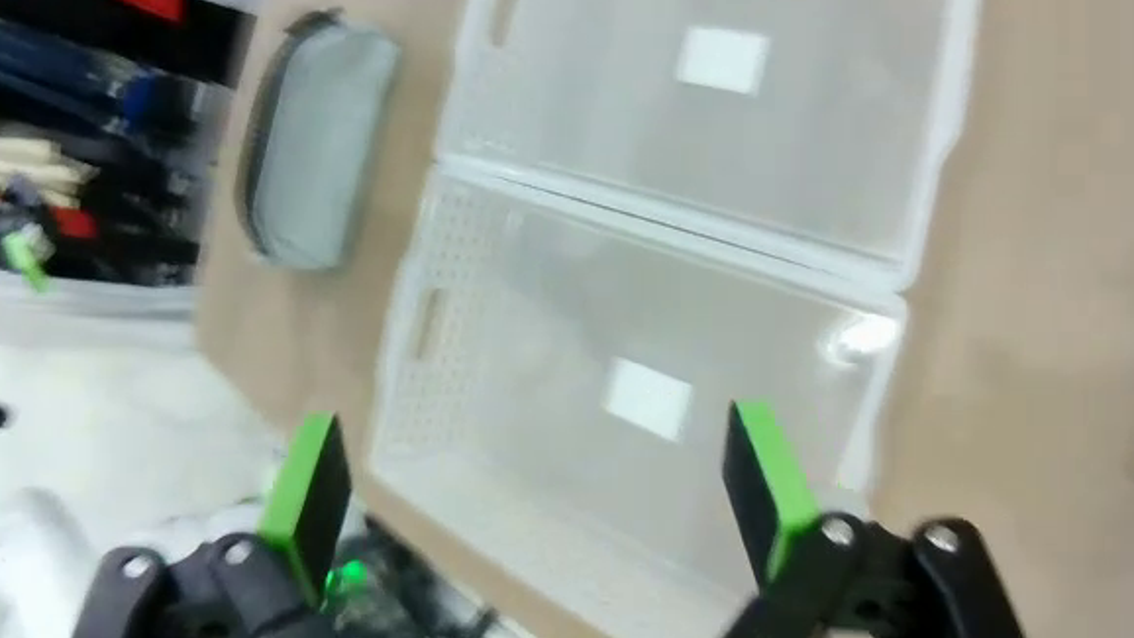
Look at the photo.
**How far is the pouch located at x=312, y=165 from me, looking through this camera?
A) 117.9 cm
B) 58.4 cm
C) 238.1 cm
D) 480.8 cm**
B

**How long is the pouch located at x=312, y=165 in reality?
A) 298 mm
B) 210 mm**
B

